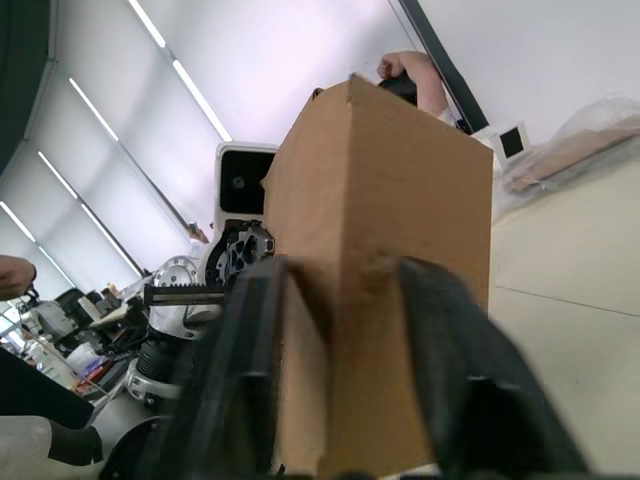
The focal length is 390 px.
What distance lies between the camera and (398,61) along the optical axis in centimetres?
120.6

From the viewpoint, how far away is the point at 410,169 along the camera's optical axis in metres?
0.107

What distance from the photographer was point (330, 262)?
0.095m

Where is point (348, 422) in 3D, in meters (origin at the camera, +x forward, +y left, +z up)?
(0.091, -0.007, -0.042)

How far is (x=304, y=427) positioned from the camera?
0.315 feet

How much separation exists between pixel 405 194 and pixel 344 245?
2.5 centimetres

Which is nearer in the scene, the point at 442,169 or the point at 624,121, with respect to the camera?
the point at 442,169

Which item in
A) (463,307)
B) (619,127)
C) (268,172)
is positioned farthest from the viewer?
(619,127)

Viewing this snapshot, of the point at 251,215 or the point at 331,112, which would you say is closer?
the point at 331,112

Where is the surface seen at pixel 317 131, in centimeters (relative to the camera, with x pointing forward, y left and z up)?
(10.8, 0.1, 3.0)

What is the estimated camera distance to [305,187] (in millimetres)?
113

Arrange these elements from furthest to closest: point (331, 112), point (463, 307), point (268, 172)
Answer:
point (268, 172)
point (331, 112)
point (463, 307)

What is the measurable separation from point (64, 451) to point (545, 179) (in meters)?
0.618

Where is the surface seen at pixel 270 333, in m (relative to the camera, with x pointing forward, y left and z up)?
(0.068, 0.009, -0.016)

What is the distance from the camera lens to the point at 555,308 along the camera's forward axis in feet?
1.188

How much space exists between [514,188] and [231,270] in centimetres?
52.2

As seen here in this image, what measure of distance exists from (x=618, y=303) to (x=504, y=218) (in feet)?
0.874

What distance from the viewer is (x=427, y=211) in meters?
0.111

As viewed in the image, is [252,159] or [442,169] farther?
[252,159]

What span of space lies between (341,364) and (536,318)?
34.3 cm

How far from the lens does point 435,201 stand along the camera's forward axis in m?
0.113

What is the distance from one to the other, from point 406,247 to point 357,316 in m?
0.024

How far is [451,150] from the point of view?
0.119 meters
